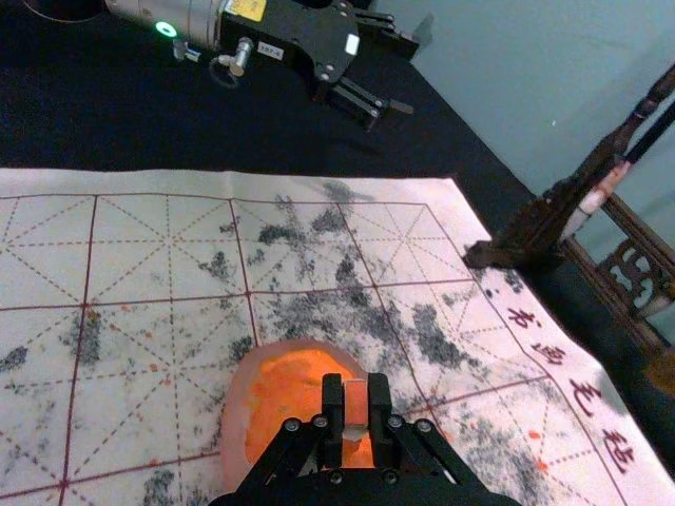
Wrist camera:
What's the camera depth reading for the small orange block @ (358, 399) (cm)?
approximately 15.8 cm
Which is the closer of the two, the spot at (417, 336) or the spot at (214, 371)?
the spot at (214, 371)
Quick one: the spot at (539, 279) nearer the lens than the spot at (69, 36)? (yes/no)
yes
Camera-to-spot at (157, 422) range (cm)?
approximately 21.3 cm
